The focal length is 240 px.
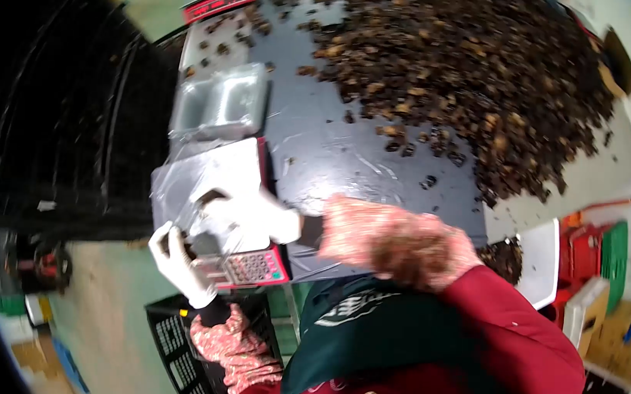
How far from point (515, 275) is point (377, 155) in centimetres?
96.0

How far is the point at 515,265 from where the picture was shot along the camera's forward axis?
0.777m

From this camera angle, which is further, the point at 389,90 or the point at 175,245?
the point at 389,90

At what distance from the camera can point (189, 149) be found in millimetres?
458

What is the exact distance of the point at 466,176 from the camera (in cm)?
48.6

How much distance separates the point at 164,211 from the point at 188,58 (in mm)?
551

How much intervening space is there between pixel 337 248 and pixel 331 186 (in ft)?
0.839

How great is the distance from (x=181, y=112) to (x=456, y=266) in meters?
0.698

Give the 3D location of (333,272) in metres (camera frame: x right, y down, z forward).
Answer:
(0.039, 0.170, 0.512)

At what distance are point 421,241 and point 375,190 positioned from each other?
245 mm

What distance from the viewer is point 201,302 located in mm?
307

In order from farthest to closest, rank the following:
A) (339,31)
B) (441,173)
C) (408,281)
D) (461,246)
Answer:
(339,31) > (441,173) > (408,281) > (461,246)

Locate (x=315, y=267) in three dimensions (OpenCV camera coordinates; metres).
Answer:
(-0.003, 0.158, 0.512)

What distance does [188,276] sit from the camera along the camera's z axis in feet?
0.981

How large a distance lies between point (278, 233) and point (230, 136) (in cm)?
34.5

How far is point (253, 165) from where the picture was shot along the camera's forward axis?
43.8 cm

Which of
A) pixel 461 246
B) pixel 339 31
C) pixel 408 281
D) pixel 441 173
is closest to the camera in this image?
pixel 461 246

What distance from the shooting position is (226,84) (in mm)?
536

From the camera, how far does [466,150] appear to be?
1.611 feet

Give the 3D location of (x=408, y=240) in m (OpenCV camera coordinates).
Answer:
(0.118, 0.056, 0.283)

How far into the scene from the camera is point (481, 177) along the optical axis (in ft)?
1.535

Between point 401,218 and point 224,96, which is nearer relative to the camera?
point 401,218
